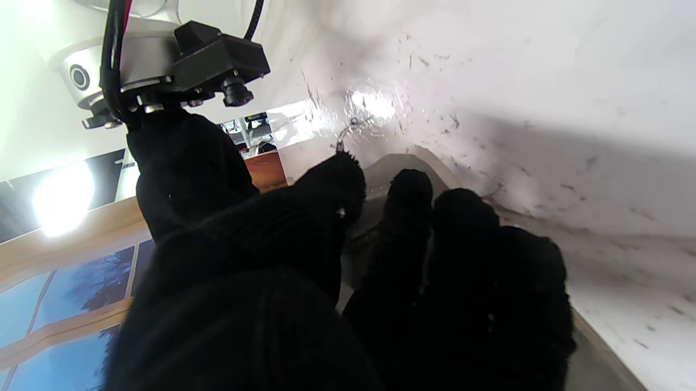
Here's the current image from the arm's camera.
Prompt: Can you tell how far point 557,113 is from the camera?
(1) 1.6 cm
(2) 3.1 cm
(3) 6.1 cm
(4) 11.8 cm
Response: 4

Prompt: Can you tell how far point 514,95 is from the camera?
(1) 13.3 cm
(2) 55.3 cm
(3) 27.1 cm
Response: 1

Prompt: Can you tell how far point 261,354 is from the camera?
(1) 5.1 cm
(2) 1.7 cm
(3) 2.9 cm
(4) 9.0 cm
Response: 1

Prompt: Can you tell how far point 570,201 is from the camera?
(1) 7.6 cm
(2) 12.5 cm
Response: 2

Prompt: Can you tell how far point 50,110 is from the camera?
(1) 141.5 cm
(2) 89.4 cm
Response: 2

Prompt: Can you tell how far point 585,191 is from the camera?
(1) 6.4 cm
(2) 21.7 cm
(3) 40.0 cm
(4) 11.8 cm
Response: 4

